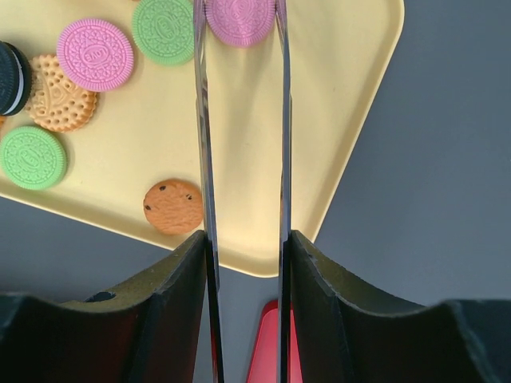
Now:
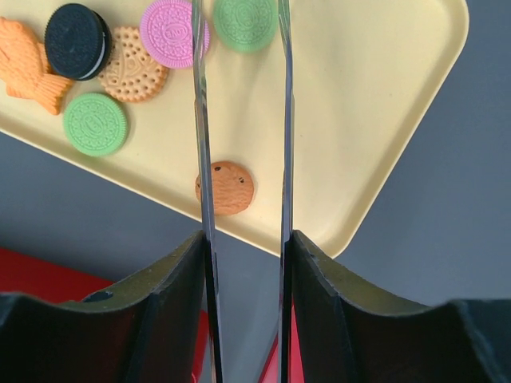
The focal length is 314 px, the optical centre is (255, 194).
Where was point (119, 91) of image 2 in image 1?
[49, 121]
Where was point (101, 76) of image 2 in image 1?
[27, 108]
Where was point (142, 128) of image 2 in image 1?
[81, 155]
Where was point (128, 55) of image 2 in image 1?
[51, 84]
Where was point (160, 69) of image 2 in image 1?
[86, 94]
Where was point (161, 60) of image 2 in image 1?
[84, 85]
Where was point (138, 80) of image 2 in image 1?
[66, 108]
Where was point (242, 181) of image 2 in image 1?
[190, 198]
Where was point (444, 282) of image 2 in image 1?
[422, 278]
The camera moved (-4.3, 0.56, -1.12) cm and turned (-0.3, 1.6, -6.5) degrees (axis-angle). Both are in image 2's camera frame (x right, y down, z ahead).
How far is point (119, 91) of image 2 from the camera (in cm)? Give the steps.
Match in image 1: (49, 121)
Lens distortion: small
Without the rotation = (49, 121) rotated by (0.3, -1.6, 6.5) degrees = (46, 94)
Disparity in x = 46 − 119 = -73 px
Pixels from centre = 46 − 255 = -209 px
Depth = (focal length × move right − pixels from centre × move ahead) ÷ disparity = (314 × (-4.3) − (-209) × (-1.12)) ÷ (-73) = (-1350.2 − 234.08) ÷ (-73) = -1584.28 ÷ (-73) = 21.7 cm
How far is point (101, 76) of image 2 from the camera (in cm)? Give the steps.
Match in image 1: (27, 108)
Lens distortion: small
Without the rotation = (27, 108) rotated by (0.3, -1.6, 6.5) degrees = (25, 78)
Disparity in x = 25 − 101 = -76 px
Pixels from centre = 25 − 255 = -230 px
Depth = (focal length × move right − pixels from centre × move ahead) ÷ disparity = (314 × (-4.3) − (-230) × (-1.12)) ÷ (-76) = (-1350.2 − 257.6) ÷ (-76) = -1607.8 ÷ (-76) = 21.2 cm
